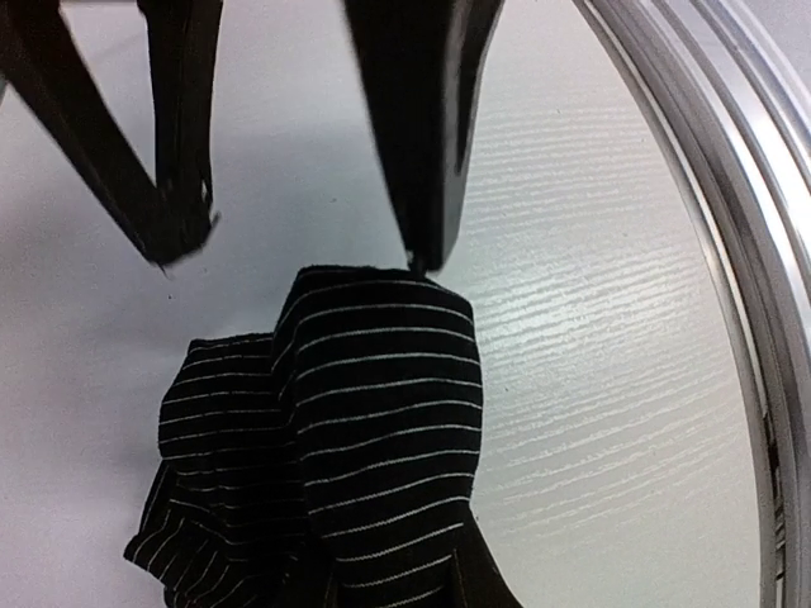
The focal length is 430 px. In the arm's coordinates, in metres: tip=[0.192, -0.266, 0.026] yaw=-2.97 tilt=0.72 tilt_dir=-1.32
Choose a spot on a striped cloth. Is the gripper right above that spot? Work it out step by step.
Striped cloth: at (331, 431)
Going straight down, the gripper lands at: (399, 498)
Offset right in the picture ≈ -0.008 m
Offset up in the picture ≈ 0.023 m
Picture right, in the arm's axes = (cos(yaw), sin(yaw)) = (cos(-2.97), sin(-2.97)) = (-0.985, -0.171)
Picture up, in the arm's axes = (-sin(yaw), cos(yaw)) = (0.171, -0.985)
Move = offset right × picture right + offset up × picture up = -0.008 × (-0.985, -0.171) + 0.023 × (0.171, -0.985) = (0.012, -0.021) m
New position = tip + move = (0.192, -0.266) + (0.012, -0.021) = (0.204, -0.287) m
Distance to move = √(0.012² + (-0.021)²) = 0.024 m
Lined up (within 0.02 m)? 0.024 ≥ 0.02, so no
